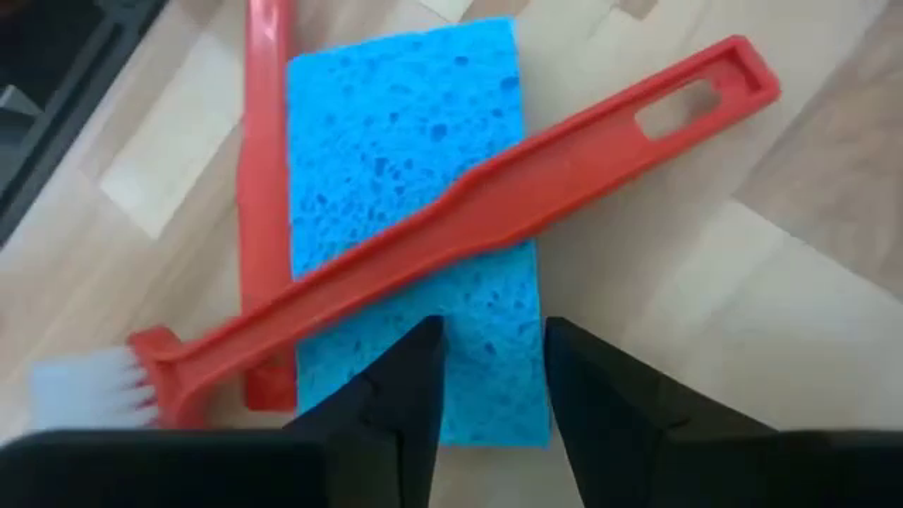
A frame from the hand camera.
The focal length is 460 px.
1. To narrow the gripper's gap from the blue sponge at <409, 170>, is a move to the left or to the right needed?
left
2. So if the red brush at <466, 233> were to go to where the blue sponge at <409, 170> is, what's that move in the camera's left/right, up/down and forward/back? Give it in millimetres. A rough figure will do.
14 mm to the left / 16 mm up / 8 mm forward
